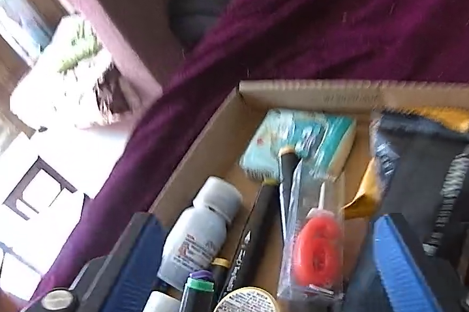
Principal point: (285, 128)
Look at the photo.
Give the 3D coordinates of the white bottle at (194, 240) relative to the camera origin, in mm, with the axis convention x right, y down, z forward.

(-45, 76, 246)

